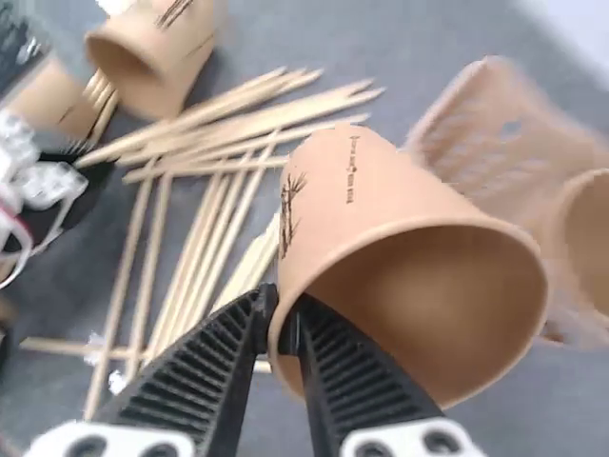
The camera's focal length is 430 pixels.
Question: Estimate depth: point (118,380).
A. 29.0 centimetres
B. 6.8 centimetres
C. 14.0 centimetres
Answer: A

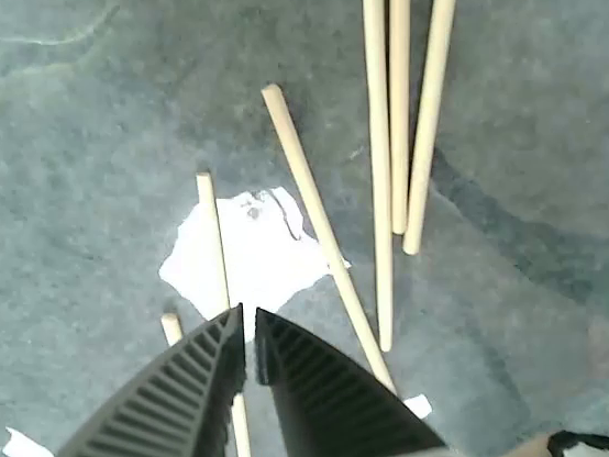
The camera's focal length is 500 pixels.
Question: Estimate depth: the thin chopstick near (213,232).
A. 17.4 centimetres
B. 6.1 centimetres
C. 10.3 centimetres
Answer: A

